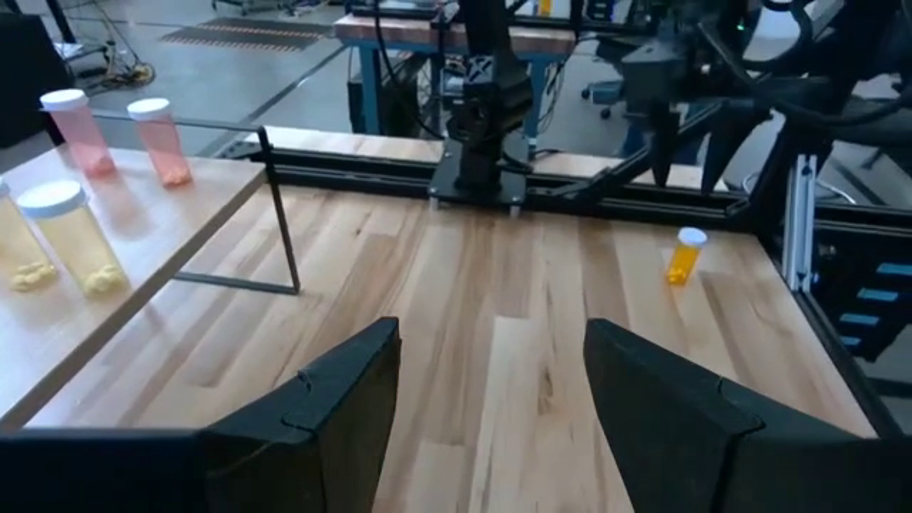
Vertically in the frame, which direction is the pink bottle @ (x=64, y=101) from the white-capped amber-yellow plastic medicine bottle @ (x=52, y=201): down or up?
up
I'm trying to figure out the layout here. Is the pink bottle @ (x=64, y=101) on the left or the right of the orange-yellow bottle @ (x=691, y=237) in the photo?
left
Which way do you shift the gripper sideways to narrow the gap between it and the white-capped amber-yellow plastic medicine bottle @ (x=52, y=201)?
left
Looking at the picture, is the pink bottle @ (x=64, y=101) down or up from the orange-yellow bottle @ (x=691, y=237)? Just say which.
up
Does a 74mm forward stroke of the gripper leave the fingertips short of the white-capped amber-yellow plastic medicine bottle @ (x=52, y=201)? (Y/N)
Y
